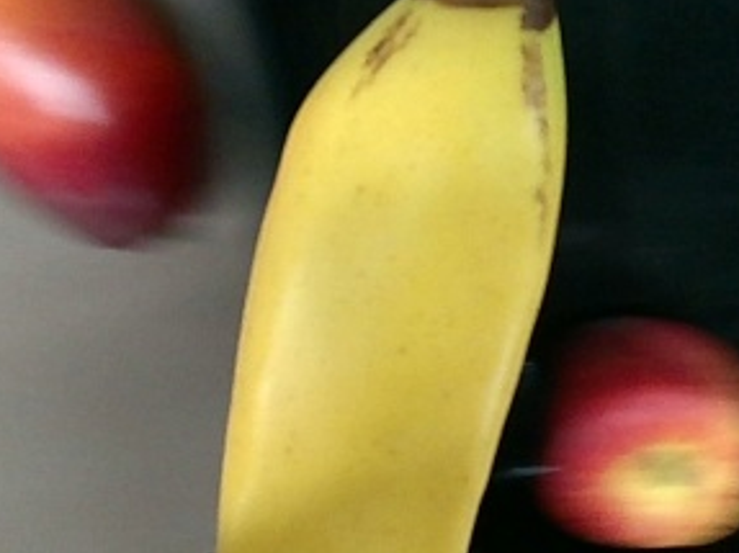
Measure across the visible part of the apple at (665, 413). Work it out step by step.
Actual size ≈ 7.3 cm
Opposite edges: (646, 545), (679, 321)
Size in the image = √((679 - 646)² + (545 - 321)²) = 226 px
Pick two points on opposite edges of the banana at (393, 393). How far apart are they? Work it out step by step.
Actual size ≈ 3.5 cm
Opposite edges: (239, 359), (502, 418)
Size in the image = √((502 - 239)² + (418 - 359)²) = 270 px
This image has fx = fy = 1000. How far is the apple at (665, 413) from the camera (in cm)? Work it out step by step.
Depth = focal length · actual size / size in the image = 1000 · 7.3 / 226 = 32.3 cm
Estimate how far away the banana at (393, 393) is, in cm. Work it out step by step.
Depth = focal length · actual size / size in the image = 1000 · 3.5 / 270 = 13.0 cm
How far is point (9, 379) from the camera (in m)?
0.356
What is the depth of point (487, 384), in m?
0.126
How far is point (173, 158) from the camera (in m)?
0.285
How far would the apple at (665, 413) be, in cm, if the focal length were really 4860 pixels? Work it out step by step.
Depth = focal length · actual size / size in the image = 4860 · 7.3 / 226 = 157.0 cm
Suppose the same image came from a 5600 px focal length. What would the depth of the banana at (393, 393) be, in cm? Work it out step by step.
Depth = focal length · actual size / size in the image = 5600 · 3.5 / 270 = 72.6 cm
